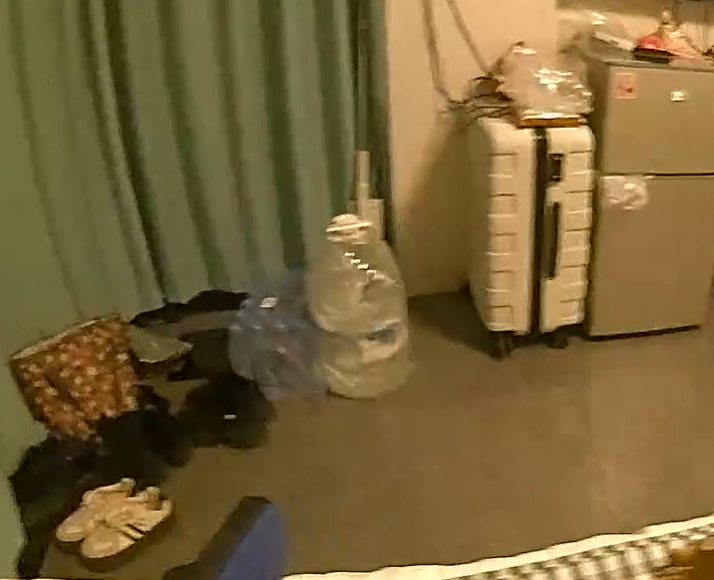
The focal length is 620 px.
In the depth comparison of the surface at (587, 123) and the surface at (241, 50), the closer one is the surface at (587, 123).
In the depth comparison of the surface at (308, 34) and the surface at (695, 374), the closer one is the surface at (695, 374).
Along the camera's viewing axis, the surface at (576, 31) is 5.3 feet out.
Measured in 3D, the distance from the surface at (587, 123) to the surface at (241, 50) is 3.3 feet.
